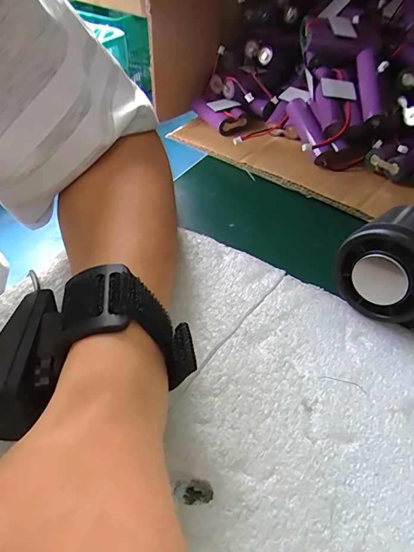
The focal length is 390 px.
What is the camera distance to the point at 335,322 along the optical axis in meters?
0.23

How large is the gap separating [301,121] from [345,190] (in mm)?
74

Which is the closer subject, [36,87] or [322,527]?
[322,527]

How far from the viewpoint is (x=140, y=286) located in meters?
0.17

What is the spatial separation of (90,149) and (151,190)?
0.04m

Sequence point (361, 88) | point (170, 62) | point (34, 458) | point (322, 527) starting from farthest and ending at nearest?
1. point (170, 62)
2. point (361, 88)
3. point (322, 527)
4. point (34, 458)

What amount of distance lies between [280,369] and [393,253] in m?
0.08

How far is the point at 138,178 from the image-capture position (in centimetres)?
23.4

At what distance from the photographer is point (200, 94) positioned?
410 mm

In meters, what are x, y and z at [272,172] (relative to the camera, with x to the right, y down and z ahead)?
(0.057, -0.090, 0.340)

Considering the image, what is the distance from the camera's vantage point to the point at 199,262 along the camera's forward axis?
0.847 feet

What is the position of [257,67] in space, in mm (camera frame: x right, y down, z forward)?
(52, -212, 394)

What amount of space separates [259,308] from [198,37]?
14.56 inches

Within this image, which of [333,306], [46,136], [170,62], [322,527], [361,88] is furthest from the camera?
[170,62]

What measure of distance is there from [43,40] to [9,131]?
47 millimetres

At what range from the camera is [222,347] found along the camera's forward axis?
0.21 metres

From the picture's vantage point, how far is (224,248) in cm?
27.0

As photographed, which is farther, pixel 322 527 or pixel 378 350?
pixel 378 350

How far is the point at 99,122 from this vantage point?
22.5 centimetres

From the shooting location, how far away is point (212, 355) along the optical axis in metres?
0.21

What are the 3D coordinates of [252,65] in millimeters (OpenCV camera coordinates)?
(47, -216, 397)

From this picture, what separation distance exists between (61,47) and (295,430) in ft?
0.72

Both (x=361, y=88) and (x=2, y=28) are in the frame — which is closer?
(x=2, y=28)
